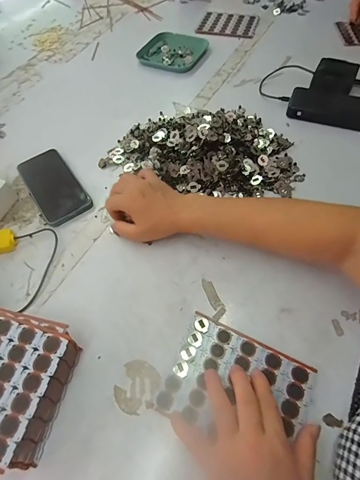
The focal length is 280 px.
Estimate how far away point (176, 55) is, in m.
0.685
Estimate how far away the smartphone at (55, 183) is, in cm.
48.1
